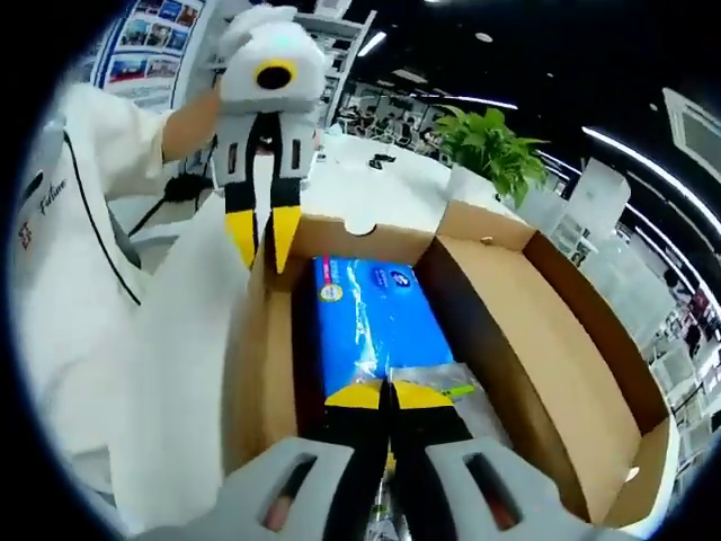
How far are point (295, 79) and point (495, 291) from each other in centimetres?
22.2

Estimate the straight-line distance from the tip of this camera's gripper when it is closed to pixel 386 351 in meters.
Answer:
0.018

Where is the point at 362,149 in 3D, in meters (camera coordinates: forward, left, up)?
(1.036, 0.087, 0.606)

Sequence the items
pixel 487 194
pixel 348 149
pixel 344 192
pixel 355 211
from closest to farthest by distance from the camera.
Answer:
pixel 355 211 < pixel 344 192 < pixel 487 194 < pixel 348 149

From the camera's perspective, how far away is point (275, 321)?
19.8cm

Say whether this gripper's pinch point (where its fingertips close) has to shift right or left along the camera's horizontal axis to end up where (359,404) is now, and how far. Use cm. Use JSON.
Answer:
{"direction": "left", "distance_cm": 1.9}

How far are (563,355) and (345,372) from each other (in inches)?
6.68

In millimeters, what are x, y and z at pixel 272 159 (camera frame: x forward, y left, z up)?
(567, 307, 326)

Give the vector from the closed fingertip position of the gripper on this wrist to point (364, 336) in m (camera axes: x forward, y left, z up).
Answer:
(0.020, 0.021, 0.016)

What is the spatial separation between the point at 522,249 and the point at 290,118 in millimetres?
305

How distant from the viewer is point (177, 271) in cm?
19.5

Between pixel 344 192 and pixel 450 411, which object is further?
pixel 344 192

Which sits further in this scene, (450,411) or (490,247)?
(490,247)

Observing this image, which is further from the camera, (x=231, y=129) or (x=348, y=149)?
(x=348, y=149)

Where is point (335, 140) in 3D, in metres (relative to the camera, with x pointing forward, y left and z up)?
(1.054, 0.229, 0.681)

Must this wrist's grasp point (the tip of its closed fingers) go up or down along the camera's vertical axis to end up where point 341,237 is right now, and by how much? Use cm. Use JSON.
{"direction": "up", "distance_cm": 8.7}

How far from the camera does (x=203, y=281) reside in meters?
0.202

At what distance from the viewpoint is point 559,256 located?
0.232 meters

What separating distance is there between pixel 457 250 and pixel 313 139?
16.0 centimetres

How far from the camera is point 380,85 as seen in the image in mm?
4097

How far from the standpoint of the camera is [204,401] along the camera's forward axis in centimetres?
12.1

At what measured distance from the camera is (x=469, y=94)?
12.557 ft

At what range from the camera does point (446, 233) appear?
0.231 m

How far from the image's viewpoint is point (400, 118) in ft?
15.191

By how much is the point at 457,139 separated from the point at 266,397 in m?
0.724

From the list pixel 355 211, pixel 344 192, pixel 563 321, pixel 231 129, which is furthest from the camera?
pixel 344 192

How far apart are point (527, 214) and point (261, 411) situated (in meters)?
1.976
